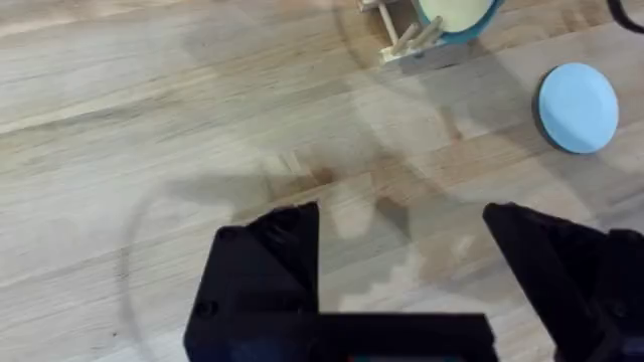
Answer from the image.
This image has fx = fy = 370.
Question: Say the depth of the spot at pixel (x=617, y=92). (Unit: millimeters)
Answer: 478

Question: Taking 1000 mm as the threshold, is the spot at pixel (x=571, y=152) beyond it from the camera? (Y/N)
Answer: N.

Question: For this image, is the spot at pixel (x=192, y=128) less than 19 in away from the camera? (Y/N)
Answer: Y.

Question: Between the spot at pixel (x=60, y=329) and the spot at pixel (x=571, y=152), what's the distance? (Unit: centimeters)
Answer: 59.3

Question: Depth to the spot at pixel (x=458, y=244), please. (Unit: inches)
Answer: 16.5

